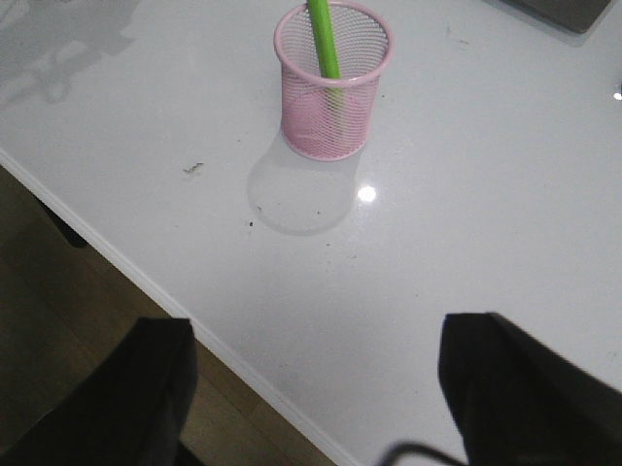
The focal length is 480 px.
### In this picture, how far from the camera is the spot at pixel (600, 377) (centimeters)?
Approximately 34.5 centimeters

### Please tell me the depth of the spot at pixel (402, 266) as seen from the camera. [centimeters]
Approximately 38.0 centimeters

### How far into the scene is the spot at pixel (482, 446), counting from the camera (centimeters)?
Approximately 8.7 centimeters

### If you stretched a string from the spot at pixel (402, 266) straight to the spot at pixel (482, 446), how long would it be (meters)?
Approximately 0.296 meters

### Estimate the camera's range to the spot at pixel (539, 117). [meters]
Approximately 0.455 meters

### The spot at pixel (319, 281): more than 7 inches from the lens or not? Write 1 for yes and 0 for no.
1

